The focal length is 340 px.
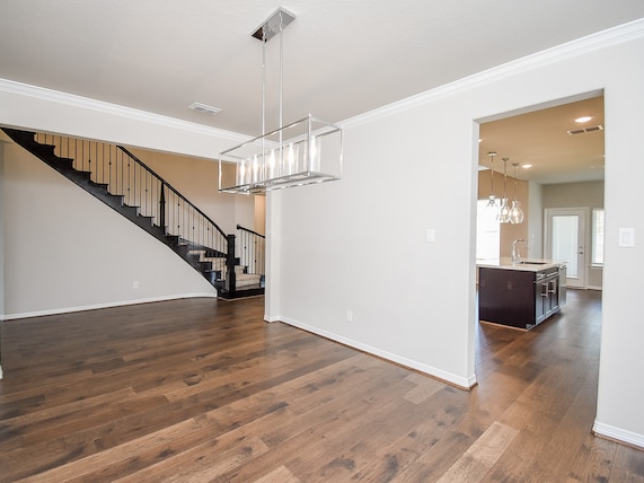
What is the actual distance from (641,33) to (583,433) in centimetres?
264

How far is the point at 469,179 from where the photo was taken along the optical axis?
304cm

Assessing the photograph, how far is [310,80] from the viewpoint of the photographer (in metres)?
3.01

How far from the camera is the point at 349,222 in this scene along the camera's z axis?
4112mm

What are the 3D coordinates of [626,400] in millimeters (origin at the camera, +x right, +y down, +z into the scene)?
(1985, 1034, 2294)

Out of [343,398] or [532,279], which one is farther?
[532,279]

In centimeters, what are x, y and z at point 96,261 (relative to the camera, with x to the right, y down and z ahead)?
(-391, 34, 575)

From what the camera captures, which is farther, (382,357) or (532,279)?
(532,279)

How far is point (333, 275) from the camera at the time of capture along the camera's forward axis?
4.32 meters

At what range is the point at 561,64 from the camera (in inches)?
99.3

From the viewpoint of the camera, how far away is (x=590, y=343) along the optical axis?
14.2 feet

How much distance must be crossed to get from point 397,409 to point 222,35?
9.91 feet

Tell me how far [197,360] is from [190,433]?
136 centimetres

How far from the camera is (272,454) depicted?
6.84ft

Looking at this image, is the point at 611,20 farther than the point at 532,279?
No

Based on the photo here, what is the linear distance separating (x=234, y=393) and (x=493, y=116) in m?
3.20

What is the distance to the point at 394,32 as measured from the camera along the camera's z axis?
228 cm

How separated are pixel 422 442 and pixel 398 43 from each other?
8.94 feet

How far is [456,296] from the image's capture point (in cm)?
313

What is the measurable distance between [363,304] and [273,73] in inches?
101

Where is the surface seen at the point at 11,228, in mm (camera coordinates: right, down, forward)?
(-4684, -196, 4967)

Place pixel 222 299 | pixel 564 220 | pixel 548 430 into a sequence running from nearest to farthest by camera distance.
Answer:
pixel 548 430 → pixel 222 299 → pixel 564 220

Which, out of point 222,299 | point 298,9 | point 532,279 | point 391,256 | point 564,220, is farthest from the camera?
point 564,220
